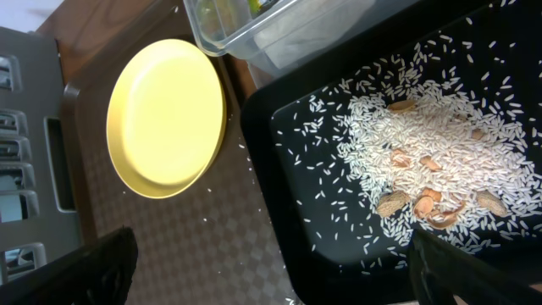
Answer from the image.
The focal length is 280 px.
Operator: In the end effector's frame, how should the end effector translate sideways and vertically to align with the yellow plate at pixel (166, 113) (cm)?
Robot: In the tool frame, pointing the fingers straight at the yellow plate at pixel (166, 113) calls for a shift of 12.5 centimeters to the left and 2.6 centimeters down.
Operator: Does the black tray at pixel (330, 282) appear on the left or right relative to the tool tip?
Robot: Should be right.
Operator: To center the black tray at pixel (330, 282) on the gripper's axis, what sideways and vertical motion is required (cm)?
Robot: Aligning the claw with the black tray at pixel (330, 282) in the gripper's own frame takes 5.3 centimeters to the right and 13.1 centimeters down.
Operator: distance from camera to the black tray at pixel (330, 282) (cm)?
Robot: 23.8 centimeters, roughly.
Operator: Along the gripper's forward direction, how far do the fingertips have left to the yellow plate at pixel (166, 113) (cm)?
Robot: About 24.8 centimeters along the axis.
